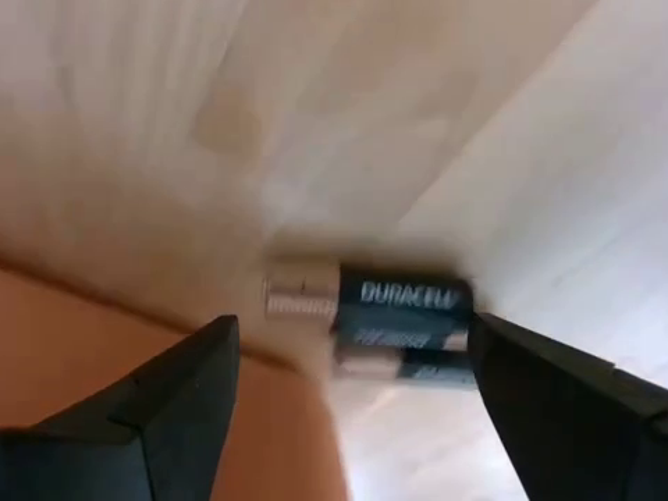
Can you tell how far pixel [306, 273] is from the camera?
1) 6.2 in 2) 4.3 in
2) 4.3 in
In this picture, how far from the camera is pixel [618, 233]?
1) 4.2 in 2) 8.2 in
1) 4.2 in
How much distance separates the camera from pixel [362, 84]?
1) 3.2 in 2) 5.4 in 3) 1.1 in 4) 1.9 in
1) 3.2 in
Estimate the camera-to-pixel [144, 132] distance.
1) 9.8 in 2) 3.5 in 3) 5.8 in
2) 3.5 in
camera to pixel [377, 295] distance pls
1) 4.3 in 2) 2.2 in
1) 4.3 in
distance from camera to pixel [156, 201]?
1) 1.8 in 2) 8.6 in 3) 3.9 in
3) 3.9 in
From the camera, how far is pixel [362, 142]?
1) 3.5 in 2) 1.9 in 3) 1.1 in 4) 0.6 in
1) 3.5 in
